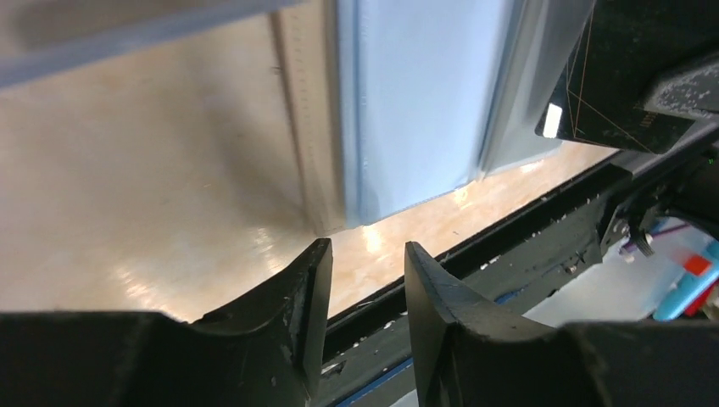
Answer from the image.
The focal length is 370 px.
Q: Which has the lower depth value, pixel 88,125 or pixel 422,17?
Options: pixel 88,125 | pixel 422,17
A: pixel 88,125
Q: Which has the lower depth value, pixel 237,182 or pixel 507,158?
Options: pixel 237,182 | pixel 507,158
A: pixel 237,182
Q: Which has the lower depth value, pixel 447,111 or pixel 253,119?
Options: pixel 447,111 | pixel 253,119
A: pixel 253,119
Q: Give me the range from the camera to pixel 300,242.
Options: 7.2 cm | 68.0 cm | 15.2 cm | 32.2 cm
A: 15.2 cm
